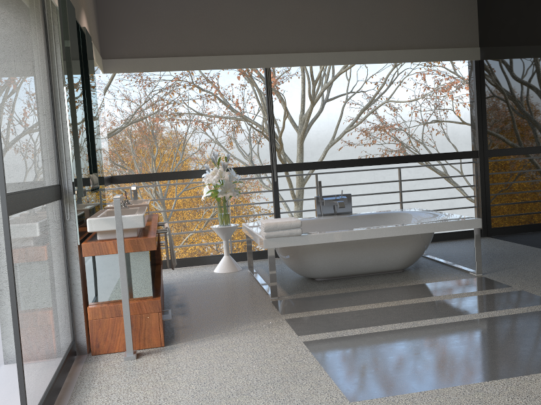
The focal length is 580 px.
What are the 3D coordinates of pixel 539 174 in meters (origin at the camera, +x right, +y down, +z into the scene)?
(2.84, -0.30, 6.04)

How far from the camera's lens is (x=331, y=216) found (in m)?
6.10

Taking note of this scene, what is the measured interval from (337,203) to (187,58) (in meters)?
2.29

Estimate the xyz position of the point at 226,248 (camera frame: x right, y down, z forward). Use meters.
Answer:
(-0.46, 0.48, 6.11)

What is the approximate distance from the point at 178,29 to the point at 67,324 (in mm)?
3591

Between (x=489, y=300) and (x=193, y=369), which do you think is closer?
(x=193, y=369)

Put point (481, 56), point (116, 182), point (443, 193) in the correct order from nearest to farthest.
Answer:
point (116, 182) → point (481, 56) → point (443, 193)

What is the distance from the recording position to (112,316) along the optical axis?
3.64 meters

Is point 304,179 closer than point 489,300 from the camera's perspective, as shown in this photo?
No

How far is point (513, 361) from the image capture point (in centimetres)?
303

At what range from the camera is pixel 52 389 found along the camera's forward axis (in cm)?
290

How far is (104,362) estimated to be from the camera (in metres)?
3.49

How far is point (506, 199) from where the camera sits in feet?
21.9

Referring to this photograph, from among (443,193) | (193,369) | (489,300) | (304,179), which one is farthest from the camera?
(304,179)

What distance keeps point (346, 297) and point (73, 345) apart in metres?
2.11

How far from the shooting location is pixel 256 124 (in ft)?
64.9

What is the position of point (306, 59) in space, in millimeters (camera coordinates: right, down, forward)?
(410, -1639, 6579)

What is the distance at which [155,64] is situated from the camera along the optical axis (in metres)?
6.28

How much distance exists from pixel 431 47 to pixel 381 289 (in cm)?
344

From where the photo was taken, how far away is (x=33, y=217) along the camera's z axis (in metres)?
3.85

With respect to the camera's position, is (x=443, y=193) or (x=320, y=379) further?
(x=443, y=193)

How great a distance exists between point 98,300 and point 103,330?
189 mm

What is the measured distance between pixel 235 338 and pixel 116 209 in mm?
1140
